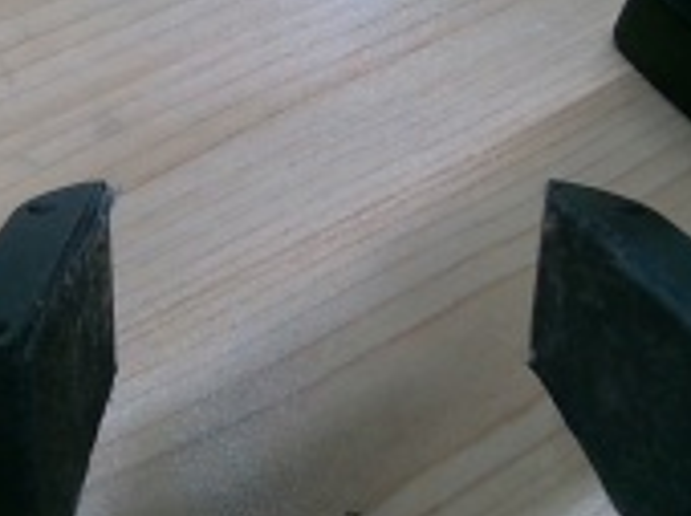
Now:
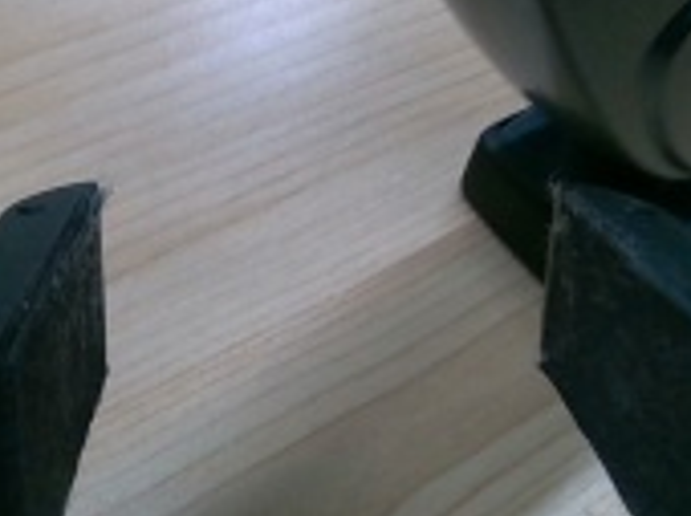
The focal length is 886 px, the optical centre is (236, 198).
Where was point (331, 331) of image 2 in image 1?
[472, 193]
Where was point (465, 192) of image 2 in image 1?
[618, 43]
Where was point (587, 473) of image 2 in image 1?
out of view
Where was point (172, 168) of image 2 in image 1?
[284, 22]
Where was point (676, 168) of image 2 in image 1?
out of view
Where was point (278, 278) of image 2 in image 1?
[409, 137]
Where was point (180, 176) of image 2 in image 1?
[293, 30]
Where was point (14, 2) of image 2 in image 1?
out of view
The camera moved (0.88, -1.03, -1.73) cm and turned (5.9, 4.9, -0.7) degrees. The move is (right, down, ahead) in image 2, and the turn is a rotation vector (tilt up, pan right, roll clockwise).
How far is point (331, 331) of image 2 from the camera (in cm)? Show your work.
Match in image 1: (472, 193)
Lens distortion: small
With the camera's turn undone = (472, 193) rotated by (-5.9, -4.9, 0.7) degrees = (393, 286)
Parallax in x = 393 − 331 = 62 px
Pixels from centre = 393 − 236 = 157 px
Depth = (focal length × move right − pixels from centre × move ahead) ÷ parallax = (886 × 0.88 − 157 × (-1.73)) ÷ 62 = (779.68 − (-271.61)) ÷ 62 = 1051.29 ÷ 62 = 17.0 cm
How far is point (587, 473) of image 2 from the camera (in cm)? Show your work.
Match in image 1: out of view, so can't triangulate
Estimated depth ≈ 15.0 cm
